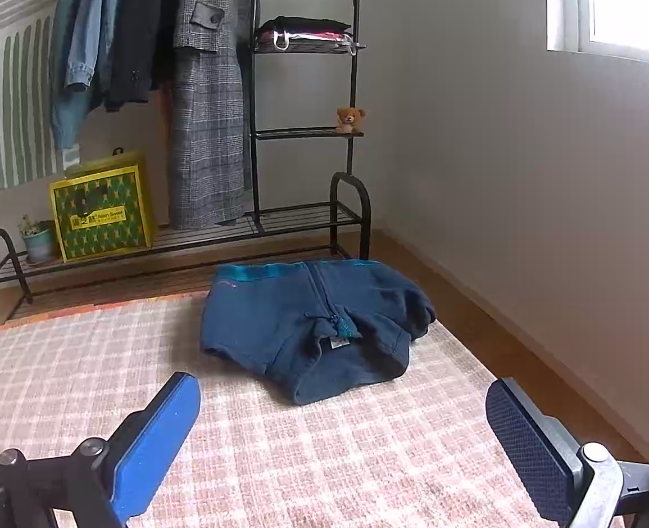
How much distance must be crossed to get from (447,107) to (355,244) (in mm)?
714

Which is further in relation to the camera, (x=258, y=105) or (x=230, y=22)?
(x=258, y=105)

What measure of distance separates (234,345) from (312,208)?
106.9 cm

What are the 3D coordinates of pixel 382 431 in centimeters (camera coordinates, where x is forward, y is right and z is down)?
(37.9, 6.8, 20.2)

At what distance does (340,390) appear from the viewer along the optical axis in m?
0.440

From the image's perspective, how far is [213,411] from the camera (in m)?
0.396

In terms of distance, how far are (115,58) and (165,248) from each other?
24.22 inches

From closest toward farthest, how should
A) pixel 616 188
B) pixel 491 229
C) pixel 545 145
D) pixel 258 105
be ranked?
pixel 616 188 → pixel 545 145 → pixel 491 229 → pixel 258 105

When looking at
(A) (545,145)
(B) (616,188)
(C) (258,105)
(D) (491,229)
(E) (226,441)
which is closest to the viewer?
(E) (226,441)

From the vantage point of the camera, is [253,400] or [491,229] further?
[491,229]

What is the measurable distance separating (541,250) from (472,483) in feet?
2.807

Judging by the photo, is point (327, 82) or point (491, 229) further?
point (327, 82)

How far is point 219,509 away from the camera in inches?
10.93

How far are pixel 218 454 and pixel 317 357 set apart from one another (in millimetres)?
187

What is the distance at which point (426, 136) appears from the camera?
1.367 m

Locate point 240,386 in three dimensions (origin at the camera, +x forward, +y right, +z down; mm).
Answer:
(440, -115, 165)

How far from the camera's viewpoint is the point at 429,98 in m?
1.290

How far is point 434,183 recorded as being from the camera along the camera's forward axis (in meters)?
1.378

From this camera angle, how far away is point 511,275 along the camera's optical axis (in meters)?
1.063

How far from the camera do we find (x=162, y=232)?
1.157 metres

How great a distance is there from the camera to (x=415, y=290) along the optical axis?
1.841 feet

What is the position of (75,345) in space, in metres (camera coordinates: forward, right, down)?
(0.468, -0.429, 0.134)

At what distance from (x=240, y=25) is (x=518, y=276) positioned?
1.217 m
